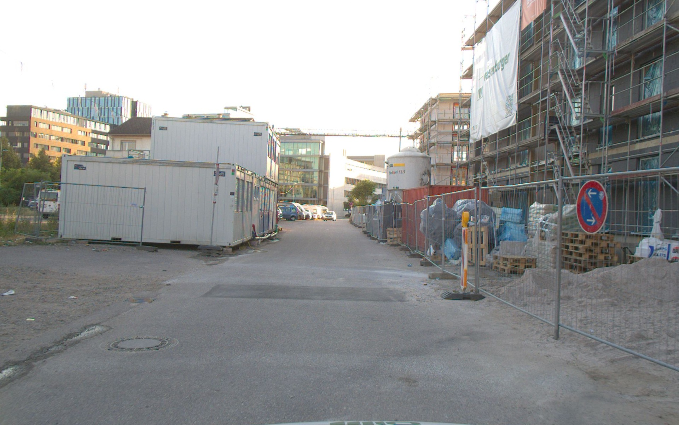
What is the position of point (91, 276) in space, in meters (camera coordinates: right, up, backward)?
(-5.36, -1.35, -12.08)

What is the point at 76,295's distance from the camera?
377 inches

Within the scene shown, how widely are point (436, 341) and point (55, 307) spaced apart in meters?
5.57

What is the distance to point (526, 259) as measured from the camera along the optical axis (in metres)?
16.1

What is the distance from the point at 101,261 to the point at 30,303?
21.9 ft

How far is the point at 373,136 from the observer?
3858 centimetres

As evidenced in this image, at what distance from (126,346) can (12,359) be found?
1.14 metres

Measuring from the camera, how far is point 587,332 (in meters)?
6.82

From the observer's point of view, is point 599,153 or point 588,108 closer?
point 588,108

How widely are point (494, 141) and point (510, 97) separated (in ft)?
17.1

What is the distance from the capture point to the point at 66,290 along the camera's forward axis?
32.4 feet

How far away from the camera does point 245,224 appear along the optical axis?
2260 centimetres

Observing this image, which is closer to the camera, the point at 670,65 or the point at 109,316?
the point at 109,316

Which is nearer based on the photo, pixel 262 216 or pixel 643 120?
pixel 643 120

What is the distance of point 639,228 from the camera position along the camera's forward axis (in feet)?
61.7

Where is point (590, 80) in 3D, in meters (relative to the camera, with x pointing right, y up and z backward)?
(9.41, 4.68, -21.90)

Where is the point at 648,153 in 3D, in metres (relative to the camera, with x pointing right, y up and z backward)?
(8.76, 1.52, -16.46)

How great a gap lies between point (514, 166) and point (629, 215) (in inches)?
373

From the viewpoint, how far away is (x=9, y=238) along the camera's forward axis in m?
20.3

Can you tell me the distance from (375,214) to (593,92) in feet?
47.8

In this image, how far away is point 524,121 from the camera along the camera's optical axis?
30.5 metres

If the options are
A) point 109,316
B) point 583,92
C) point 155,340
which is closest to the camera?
point 155,340

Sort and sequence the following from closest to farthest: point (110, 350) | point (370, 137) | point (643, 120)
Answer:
point (110, 350) < point (643, 120) < point (370, 137)
